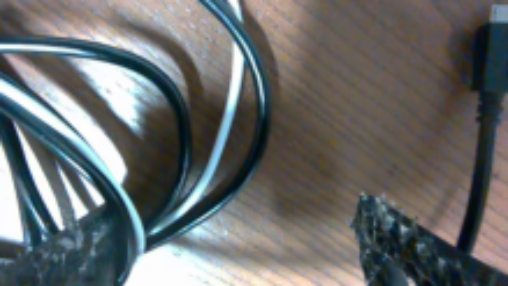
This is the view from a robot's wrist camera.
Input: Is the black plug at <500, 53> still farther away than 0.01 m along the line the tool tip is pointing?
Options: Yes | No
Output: Yes
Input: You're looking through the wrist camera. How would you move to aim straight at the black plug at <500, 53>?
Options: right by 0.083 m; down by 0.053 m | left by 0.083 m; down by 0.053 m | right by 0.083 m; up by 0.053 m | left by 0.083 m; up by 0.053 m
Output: right by 0.083 m; up by 0.053 m
